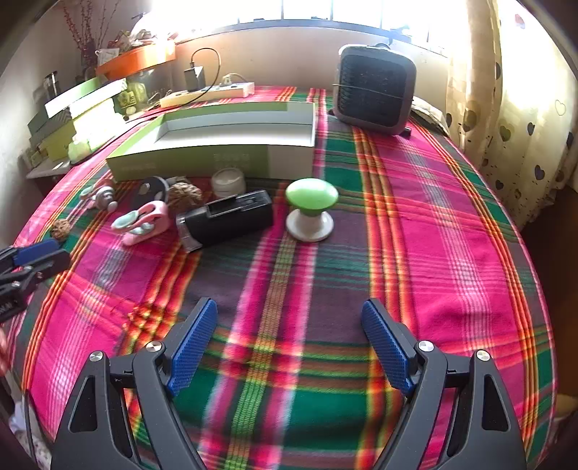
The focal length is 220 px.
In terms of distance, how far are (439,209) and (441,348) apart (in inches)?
5.34

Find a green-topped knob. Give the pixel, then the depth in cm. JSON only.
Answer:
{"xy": [311, 210], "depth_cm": 13.1}

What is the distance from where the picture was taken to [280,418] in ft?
0.266

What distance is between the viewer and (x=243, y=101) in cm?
39.9

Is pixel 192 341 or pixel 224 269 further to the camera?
pixel 224 269

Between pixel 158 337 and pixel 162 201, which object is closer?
pixel 158 337

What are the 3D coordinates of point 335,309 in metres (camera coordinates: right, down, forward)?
(0.027, 0.038, 0.120)

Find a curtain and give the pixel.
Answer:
[506, 109]

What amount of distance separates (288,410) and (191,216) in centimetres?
12.8

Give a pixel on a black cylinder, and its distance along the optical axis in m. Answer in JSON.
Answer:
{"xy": [226, 221], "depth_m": 0.141}

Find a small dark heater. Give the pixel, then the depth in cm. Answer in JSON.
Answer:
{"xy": [374, 94], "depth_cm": 23.8}

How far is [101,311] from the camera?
0.111m

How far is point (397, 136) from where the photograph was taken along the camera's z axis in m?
0.287

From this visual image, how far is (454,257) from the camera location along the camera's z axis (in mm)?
141

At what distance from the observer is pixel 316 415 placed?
82mm

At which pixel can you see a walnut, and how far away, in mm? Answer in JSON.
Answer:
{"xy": [185, 193], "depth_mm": 144}

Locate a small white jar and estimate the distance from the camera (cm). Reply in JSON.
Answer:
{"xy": [228, 181], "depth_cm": 16.8}

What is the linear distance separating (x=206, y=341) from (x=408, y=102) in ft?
1.112

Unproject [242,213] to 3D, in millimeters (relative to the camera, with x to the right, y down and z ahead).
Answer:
(-30, -19, 144)

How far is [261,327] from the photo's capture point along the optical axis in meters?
0.114

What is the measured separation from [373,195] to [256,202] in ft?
0.345

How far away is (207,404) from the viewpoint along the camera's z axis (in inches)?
3.30

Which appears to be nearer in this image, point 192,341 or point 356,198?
point 192,341
